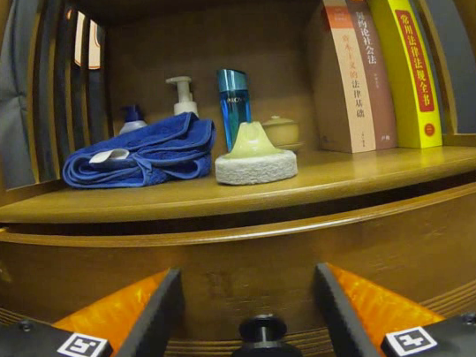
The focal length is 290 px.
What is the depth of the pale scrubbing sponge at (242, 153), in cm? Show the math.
True size ≈ 6.4 cm
Edges: (219, 156), (284, 149)
Apparent size = √((284 − 219)² + (156 − 149)²) = 65 px
Depth = focal length × true size ÷ apparent size = 290 × 6.4 ÷ 65 = 28.6 cm
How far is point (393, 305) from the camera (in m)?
0.09
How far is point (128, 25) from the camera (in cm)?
58.7
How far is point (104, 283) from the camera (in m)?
0.16
